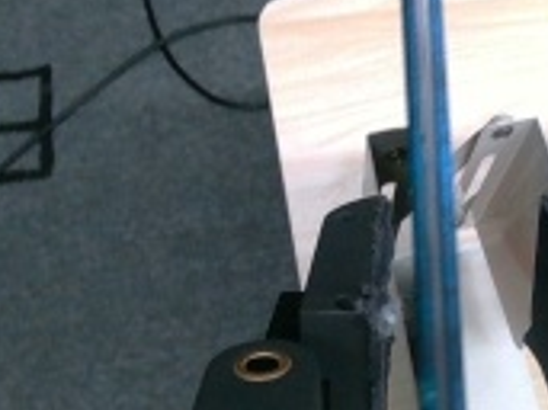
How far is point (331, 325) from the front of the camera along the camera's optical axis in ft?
0.25

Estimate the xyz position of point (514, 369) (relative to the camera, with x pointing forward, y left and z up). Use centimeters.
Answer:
(38.4, -13.8, -9.6)

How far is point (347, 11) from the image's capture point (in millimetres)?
479

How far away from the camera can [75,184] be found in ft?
3.78

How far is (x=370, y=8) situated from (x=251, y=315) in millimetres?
657

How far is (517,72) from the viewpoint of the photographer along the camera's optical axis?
18.10 inches

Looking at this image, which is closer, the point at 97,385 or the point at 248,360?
the point at 248,360

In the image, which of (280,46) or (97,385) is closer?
(280,46)

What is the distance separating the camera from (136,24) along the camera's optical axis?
1.25 metres

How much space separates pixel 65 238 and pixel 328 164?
30.28 inches

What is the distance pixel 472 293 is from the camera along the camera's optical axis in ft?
1.32

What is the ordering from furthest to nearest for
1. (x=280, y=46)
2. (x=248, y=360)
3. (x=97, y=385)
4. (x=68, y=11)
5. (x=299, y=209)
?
(x=68, y=11), (x=97, y=385), (x=280, y=46), (x=299, y=209), (x=248, y=360)

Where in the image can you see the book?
[431, 305]

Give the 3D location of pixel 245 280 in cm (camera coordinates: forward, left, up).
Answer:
(107.4, 3.8, -11.3)

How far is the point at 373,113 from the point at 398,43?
58 millimetres

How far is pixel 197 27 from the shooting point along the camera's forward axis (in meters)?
1.24

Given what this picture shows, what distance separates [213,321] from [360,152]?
66.6 centimetres

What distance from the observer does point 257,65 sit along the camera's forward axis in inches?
47.43
